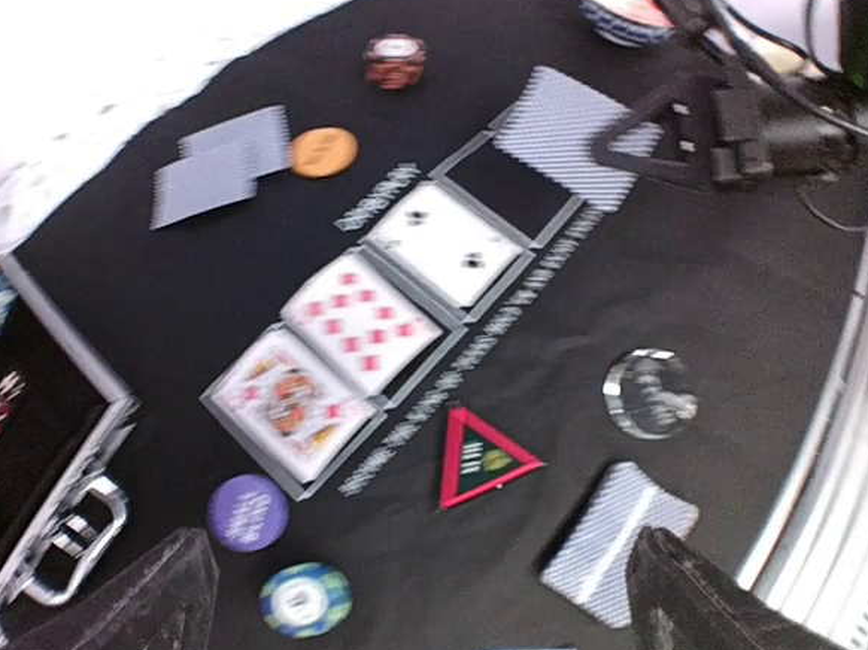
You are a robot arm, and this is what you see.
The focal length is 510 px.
How far should you strafe to line up with the playing card at pixel (349, 312), in millimetres?
About 47 millimetres to the left.
Does the TCP fall short of the green-and-blue chip after 39 millimetres along its heading? Write 1 for yes and 0 for no.
1
Quick one: lateral offset from the jaws to the red triangle marker, in millimetres?
That's 38 millimetres to the right.
Sideways, where's the green-and-blue chip compared to the fingertips, in millimetres?
Best guess: 61 millimetres to the left.
How far should the end effector advance along its axis to be level with the playing card at pixel (349, 312), in millimetres?
About 235 millimetres, forward only.
